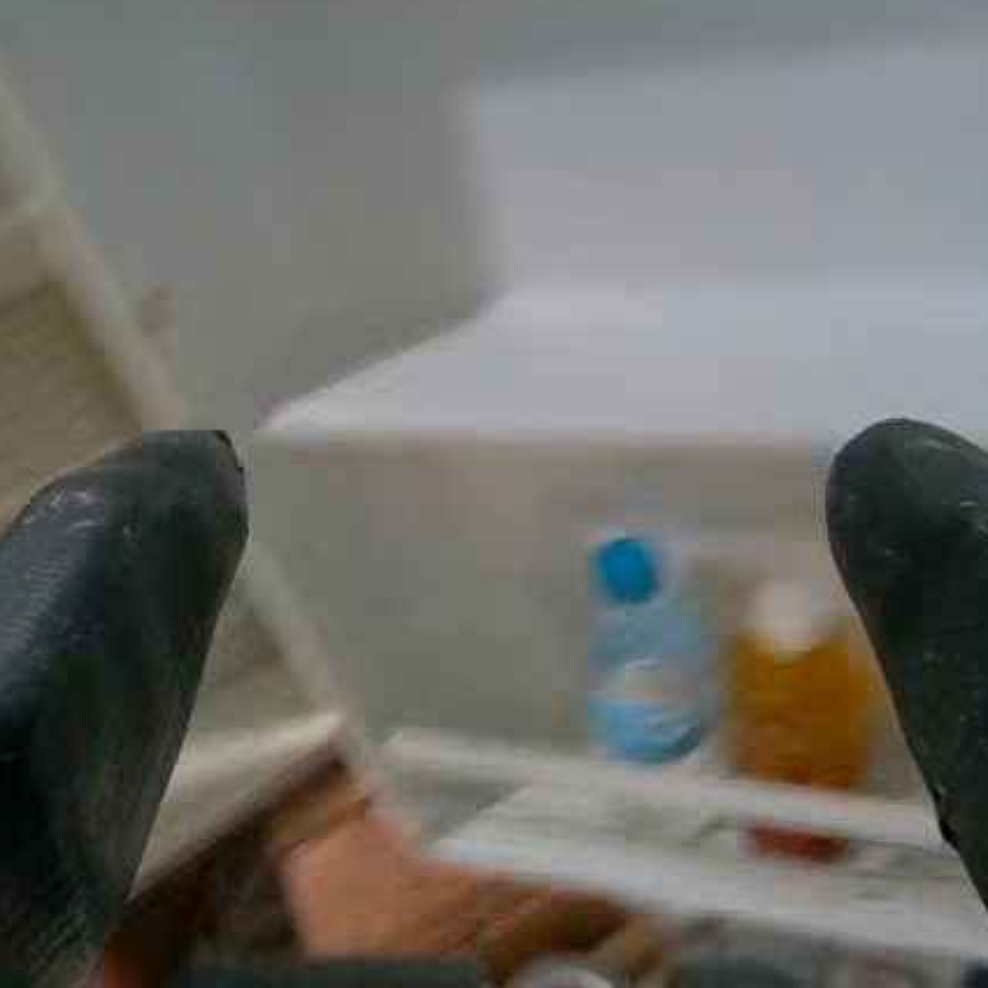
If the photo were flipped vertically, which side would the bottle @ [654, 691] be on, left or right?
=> Right
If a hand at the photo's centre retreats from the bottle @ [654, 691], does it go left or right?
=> Left
